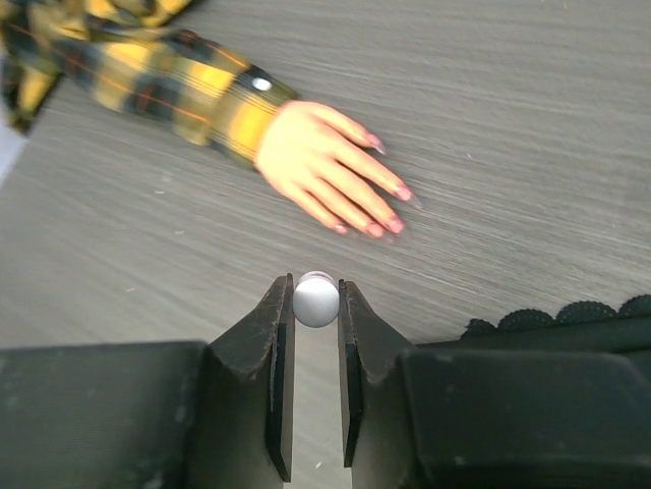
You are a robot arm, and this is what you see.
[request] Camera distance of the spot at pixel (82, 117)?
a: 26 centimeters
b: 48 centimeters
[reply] b
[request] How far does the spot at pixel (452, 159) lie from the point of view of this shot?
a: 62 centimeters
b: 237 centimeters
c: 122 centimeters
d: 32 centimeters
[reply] d
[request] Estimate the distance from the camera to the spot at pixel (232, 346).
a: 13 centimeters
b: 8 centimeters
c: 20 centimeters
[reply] b
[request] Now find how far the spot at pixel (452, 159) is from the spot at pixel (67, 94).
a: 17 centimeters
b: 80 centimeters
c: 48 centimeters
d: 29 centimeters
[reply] c
